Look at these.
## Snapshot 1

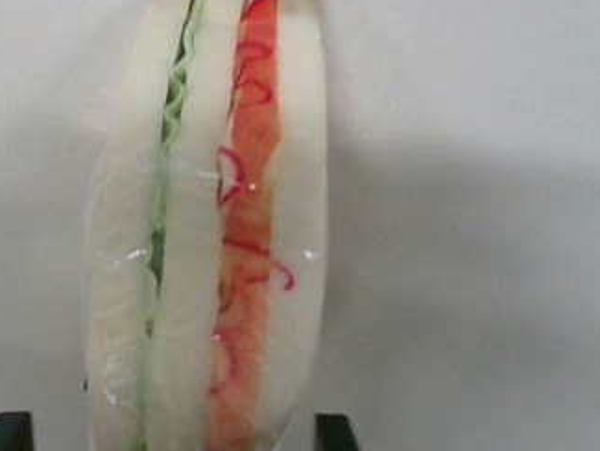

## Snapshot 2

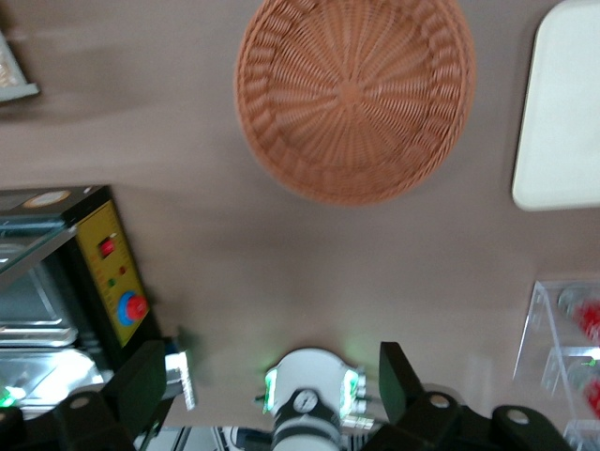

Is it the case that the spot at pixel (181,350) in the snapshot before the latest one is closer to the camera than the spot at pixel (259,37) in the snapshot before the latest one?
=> yes
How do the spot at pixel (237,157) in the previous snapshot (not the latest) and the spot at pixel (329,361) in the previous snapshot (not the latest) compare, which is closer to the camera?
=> the spot at pixel (237,157) in the previous snapshot (not the latest)
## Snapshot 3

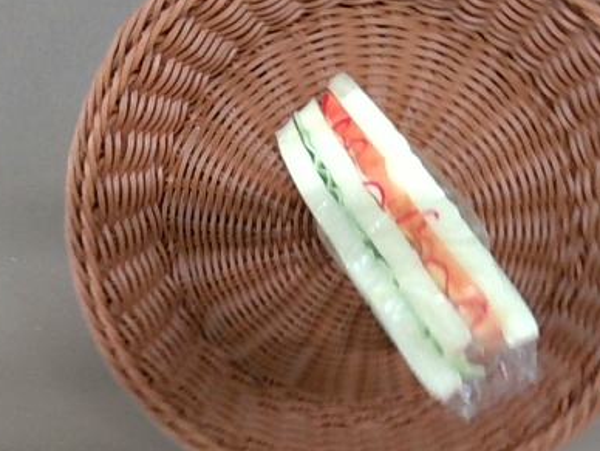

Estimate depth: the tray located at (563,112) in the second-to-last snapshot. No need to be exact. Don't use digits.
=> four hundred eighty-six millimetres
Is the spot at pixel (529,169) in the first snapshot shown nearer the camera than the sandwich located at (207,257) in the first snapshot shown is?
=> no
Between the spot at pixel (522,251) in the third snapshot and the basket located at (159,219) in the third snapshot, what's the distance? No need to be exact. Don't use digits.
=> one hundred ninety-five millimetres
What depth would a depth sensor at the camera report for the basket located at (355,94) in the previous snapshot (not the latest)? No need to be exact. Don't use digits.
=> four hundred eighty-eight millimetres
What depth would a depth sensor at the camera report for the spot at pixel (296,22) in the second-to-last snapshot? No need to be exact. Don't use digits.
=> four hundred fifty millimetres
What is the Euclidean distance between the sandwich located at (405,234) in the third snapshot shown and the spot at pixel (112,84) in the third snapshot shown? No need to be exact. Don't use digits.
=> one hundred forty-two millimetres
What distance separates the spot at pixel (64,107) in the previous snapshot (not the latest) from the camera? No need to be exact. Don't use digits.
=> five hundred forty-two millimetres
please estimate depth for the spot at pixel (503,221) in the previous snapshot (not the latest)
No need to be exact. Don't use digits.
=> five hundred sixty-five millimetres
